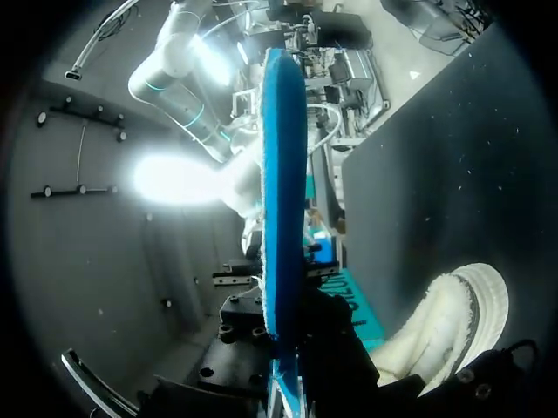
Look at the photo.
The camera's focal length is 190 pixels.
distance camera the point at column 323, row 171
I need it in metres.
1.23 m
distance camera the point at column 137, row 209
I need it in metres.
2.07 m
distance camera the point at column 378, row 145
I need it in metres.
0.28 m
distance camera the point at column 382, row 335
I need it in metres.
0.27 m
distance camera the point at column 193, row 216
I need it in metres.
3.51 m
distance camera the point at column 135, row 279
I need it in metres.
1.89 m
